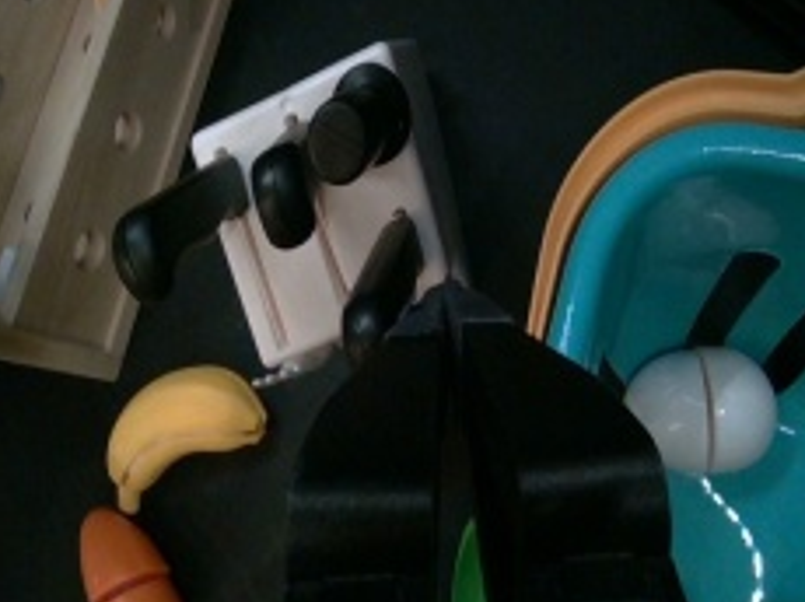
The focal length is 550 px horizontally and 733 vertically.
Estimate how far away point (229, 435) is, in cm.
28.0
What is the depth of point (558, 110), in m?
0.29
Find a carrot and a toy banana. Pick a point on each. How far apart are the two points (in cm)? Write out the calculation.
Carrot: pixel (117, 596), depth ≈ 26.3 cm
Toy banana: pixel (187, 432), depth ≈ 28.0 cm
Gap in the image plane ≈ 6.2 cm
Depth gap = 28.0 − 26.3 = 1.7 cm
Total distance = √(gap in the image plane² + depth gap²) = √(6.2² + 1.7²) = 6.4 cm
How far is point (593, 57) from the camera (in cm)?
29.3
